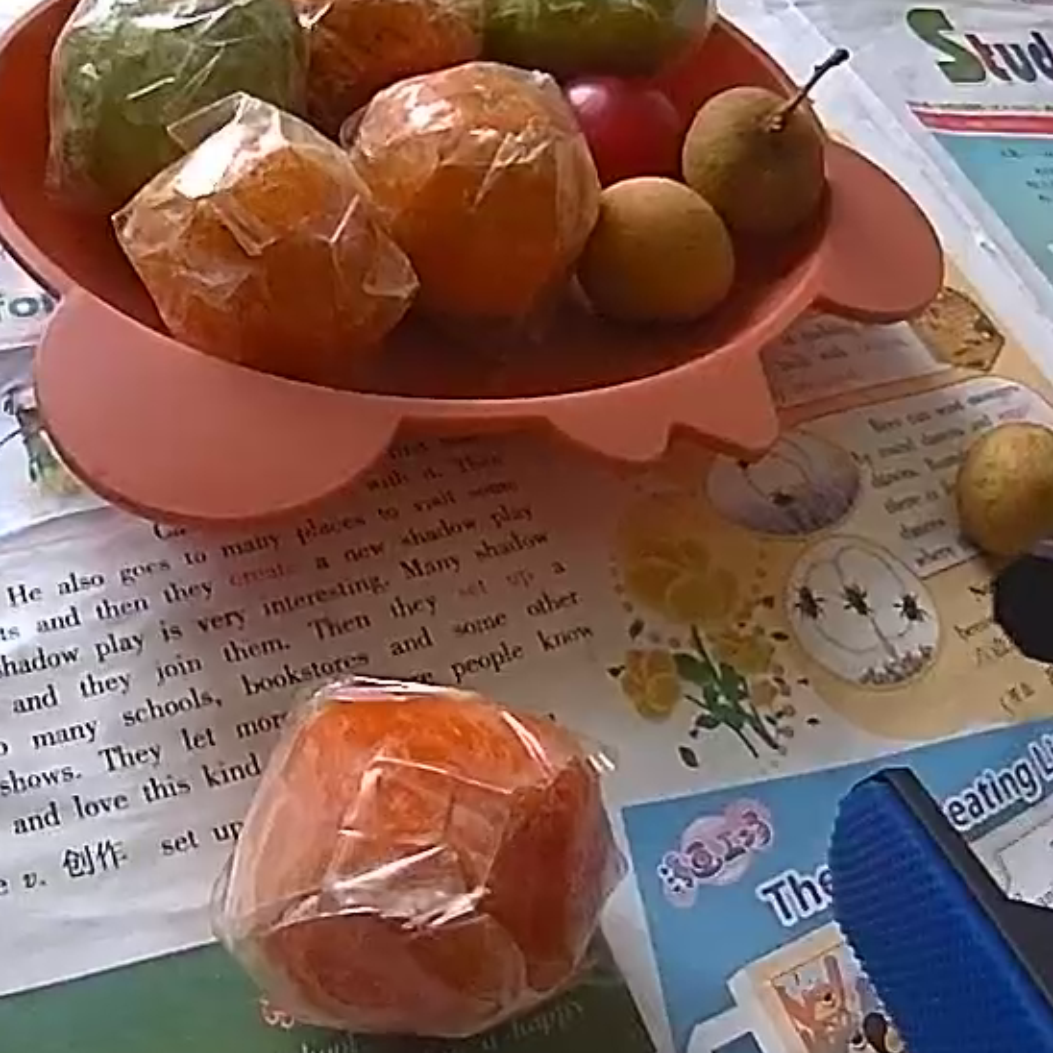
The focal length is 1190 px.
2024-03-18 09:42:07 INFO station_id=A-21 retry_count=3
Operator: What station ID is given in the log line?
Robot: A-21
Operator: Distance from camera: which is greater, the small brown round fruit at (1021, 487) or the plastic-wrapped orange at (423, 867)?
Robot: the small brown round fruit
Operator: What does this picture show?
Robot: It shows a bowl of mixed fruit on printed paper, with a couple more pieces of fruit lying beside it.
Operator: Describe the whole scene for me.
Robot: A pink-orange bowl of fruit, some of it wrapped in clear plastic, sits on a surface covered with printed pages. Another wrapped orange fruit and a small brownish one lie outside the bowl. A blue and black object, likely part of the gripper, shows at the lower right.
Operator: Would you mind estimating how wide the plastic-wrapped orange at (423, 867) is?
Robot: 1.5 inches
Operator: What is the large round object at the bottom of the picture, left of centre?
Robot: It is an orange fruit wrapped in clear plastic.
